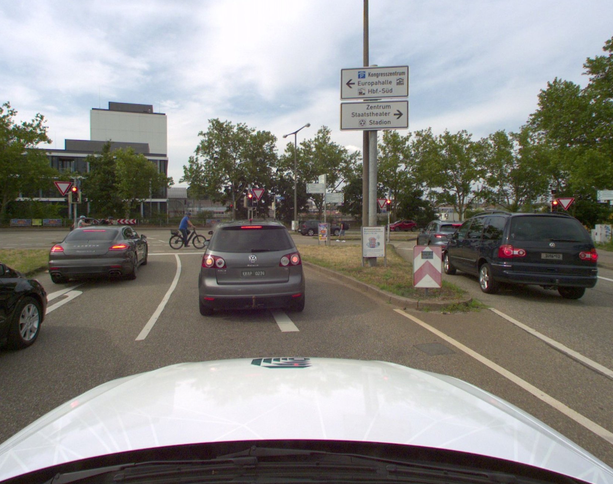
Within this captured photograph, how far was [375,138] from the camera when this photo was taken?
10290mm

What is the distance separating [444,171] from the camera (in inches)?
2045

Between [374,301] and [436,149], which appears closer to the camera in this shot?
[374,301]

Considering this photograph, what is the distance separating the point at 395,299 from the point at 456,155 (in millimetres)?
60555

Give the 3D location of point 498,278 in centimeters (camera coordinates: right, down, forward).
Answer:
(376, 70, 752)

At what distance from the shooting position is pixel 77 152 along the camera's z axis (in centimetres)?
5340

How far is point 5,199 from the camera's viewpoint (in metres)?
34.1

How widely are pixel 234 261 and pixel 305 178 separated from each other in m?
41.5

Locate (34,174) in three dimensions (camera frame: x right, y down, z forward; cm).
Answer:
(-2665, -651, 3277)

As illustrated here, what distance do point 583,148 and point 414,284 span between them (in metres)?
40.0

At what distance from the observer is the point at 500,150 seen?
2361 inches

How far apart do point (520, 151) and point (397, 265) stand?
197ft

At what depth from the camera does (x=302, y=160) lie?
4320 cm

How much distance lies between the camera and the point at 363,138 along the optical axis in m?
11.1

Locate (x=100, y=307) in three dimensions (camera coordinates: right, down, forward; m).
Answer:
(-3.66, 1.16, 6.17)

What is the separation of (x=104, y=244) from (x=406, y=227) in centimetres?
4342

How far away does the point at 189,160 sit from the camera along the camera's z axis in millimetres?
42573

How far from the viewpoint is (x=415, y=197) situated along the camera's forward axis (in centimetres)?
5604

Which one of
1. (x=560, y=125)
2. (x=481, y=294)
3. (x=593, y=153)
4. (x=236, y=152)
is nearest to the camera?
(x=481, y=294)

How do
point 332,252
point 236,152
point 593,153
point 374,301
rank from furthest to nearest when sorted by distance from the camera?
1. point 236,152
2. point 593,153
3. point 332,252
4. point 374,301

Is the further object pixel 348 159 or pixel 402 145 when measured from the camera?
pixel 402 145

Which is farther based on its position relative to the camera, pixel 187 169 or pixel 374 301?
pixel 187 169

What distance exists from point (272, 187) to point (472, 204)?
32.6m
